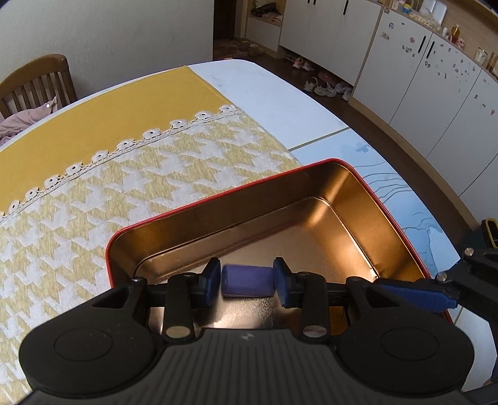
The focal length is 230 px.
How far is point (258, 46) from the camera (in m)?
2.128
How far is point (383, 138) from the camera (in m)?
1.526
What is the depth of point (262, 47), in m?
2.223
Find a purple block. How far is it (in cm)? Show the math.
Pixel: (241, 280)
Opposite edges: (247, 265), (247, 297)
Apparent span = 297 - 265 = 32 px
True span ≈ 2.1 cm
Depth = focal length * true span / apparent span = 230 * 2.1 / 32 = 15.1 cm
